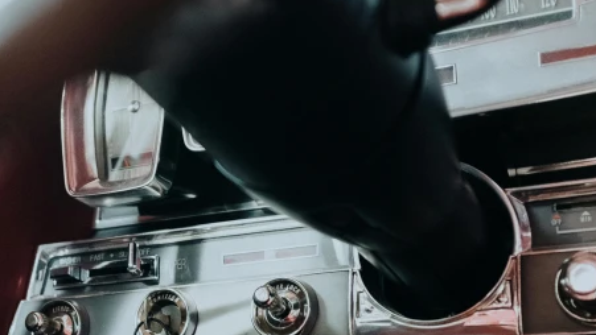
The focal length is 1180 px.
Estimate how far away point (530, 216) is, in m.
0.728
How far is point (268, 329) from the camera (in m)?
0.767
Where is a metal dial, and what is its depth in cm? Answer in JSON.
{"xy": [594, 288], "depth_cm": 68.5}
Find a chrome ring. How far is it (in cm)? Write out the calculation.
Pixel: (502, 280)
Edges: (416, 327), (522, 205)
Span in the image = √((522 - 416)² + (327 - 205)²) = 162 px
Actual span ≈ 9.9 cm
Depth = focal length · actual span / span in the image = 1180 · 9.9 / 162 = 72.1 cm
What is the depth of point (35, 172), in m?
0.912
